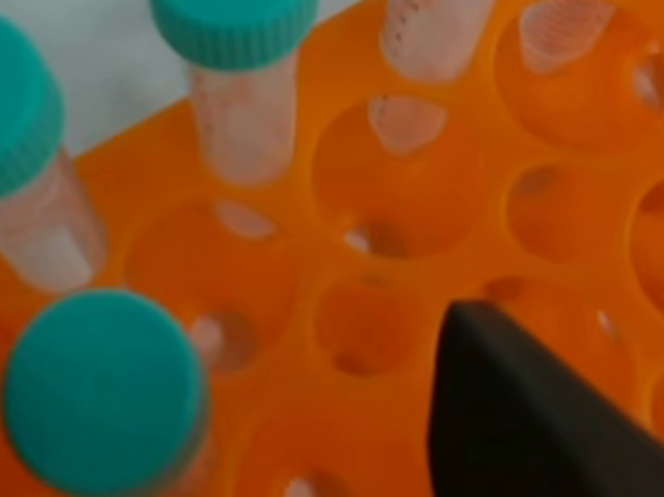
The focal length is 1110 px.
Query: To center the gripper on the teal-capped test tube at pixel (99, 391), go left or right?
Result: The answer is left.
